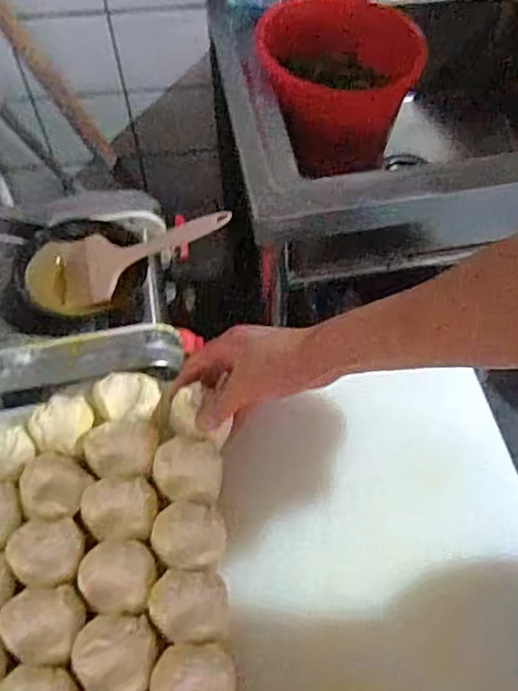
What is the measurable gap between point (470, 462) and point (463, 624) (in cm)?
13.5

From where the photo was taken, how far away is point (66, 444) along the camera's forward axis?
597 millimetres

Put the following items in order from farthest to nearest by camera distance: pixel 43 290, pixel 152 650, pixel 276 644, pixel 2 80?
1. pixel 2 80
2. pixel 43 290
3. pixel 276 644
4. pixel 152 650

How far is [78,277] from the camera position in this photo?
76.6cm

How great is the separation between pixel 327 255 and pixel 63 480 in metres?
0.594

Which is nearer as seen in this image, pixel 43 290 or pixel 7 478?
pixel 7 478

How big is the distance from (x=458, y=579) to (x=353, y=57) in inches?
32.89

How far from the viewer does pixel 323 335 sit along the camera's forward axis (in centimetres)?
53.7

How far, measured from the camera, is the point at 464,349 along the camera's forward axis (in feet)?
1.610

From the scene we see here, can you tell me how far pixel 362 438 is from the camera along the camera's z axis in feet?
2.067

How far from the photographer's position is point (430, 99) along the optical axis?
1.224 metres

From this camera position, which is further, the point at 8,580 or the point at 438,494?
the point at 438,494

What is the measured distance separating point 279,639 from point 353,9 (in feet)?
3.041

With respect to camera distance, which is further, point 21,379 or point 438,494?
point 21,379

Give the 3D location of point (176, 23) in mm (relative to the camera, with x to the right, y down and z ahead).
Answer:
(-130, -508, 956)

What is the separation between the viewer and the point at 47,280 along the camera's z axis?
2.494 ft

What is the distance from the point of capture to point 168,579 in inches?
20.99

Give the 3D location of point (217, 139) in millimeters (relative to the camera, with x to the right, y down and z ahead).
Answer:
(-75, -388, 1160)

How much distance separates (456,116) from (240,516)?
3.240 feet

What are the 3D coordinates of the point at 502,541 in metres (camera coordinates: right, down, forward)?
(0.224, 0.174, 0.602)

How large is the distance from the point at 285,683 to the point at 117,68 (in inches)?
34.94

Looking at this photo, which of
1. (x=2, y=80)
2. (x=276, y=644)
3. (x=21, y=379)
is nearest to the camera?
(x=276, y=644)

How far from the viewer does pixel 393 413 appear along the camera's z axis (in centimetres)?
62.4
